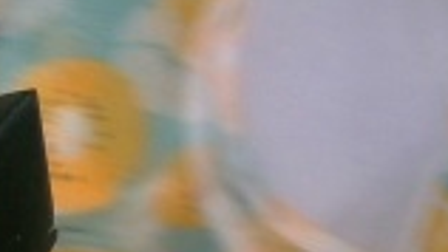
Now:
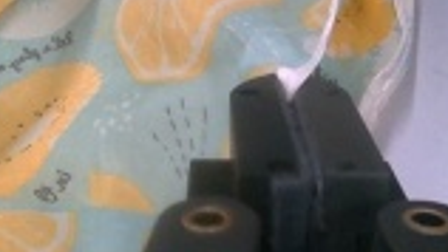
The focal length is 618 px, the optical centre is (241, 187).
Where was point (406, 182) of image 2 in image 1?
hidden
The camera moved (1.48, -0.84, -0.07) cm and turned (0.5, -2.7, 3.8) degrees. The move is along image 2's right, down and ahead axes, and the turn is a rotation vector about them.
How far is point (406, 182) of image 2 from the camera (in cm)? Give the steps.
In image 1: hidden, so can't triangulate
Depth: about 18.7 cm
